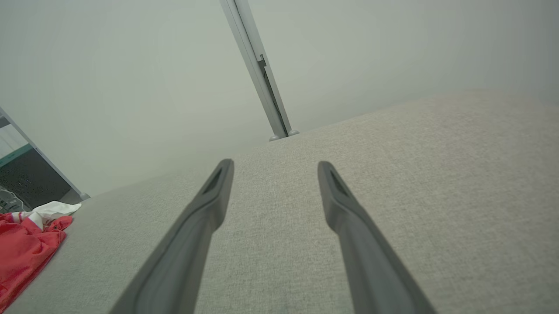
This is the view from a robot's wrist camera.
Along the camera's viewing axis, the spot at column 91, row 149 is 84 cm out.
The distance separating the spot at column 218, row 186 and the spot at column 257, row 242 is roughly 16 cm.
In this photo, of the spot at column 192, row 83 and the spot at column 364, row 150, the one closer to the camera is the spot at column 364, row 150.
